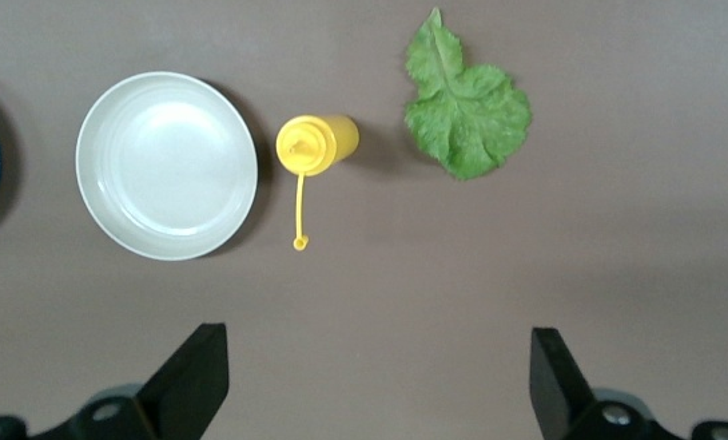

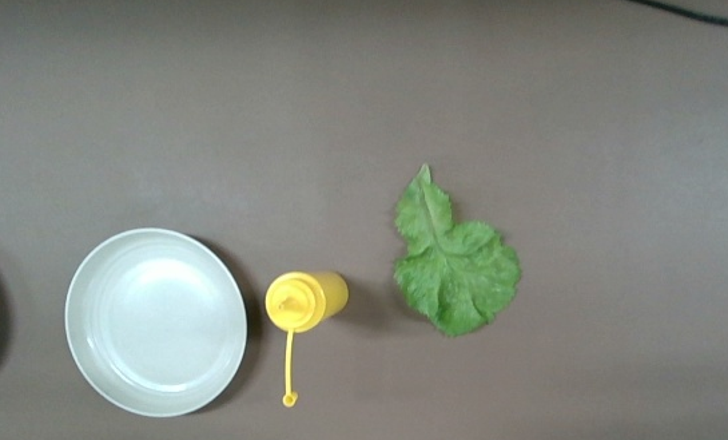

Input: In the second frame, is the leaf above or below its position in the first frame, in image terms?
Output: Below.
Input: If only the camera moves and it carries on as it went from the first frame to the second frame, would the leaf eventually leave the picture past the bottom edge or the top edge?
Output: The bottom edge.
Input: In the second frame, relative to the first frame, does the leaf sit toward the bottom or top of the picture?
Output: Bottom.
